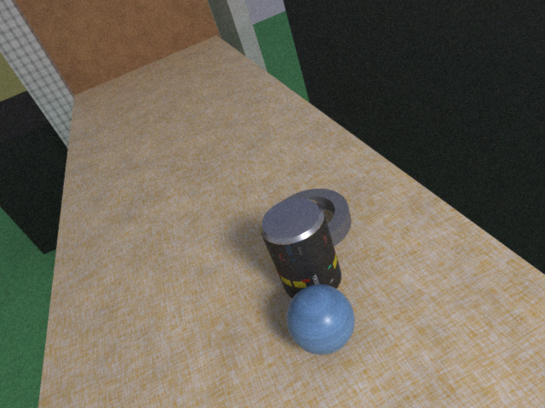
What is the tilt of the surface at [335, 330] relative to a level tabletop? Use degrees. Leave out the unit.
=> 64
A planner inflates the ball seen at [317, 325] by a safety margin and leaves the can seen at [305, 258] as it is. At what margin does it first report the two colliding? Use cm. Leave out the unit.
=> 1.2
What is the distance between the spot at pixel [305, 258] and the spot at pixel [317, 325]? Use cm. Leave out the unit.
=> 7.5
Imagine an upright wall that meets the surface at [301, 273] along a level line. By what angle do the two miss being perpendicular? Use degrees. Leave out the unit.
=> 90
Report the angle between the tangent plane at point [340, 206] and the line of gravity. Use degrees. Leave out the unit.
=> 90
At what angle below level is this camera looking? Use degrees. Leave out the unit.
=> 37
